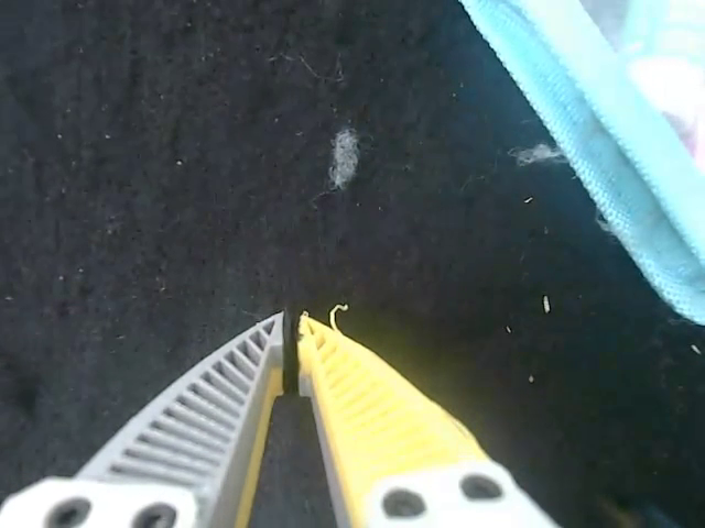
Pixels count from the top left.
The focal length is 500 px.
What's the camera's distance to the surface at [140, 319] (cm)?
Close to 14.6 cm.
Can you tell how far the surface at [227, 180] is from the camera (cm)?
Its depth is about 14.7 cm.
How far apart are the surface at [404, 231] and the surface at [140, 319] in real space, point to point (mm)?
roughly 80 mm
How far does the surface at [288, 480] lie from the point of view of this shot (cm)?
Roughly 14.1 cm from the viewpoint.
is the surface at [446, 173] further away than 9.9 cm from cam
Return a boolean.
true
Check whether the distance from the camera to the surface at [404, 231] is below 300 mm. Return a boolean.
true
